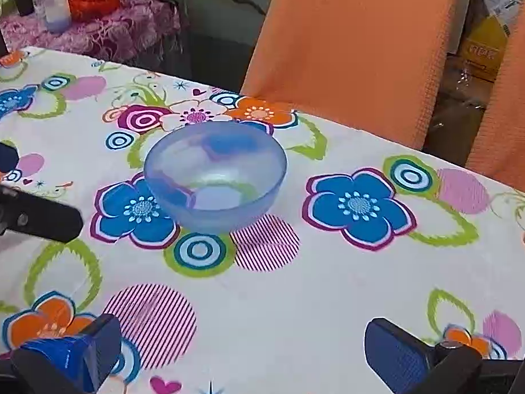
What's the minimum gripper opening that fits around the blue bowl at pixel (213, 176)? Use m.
0.098 m
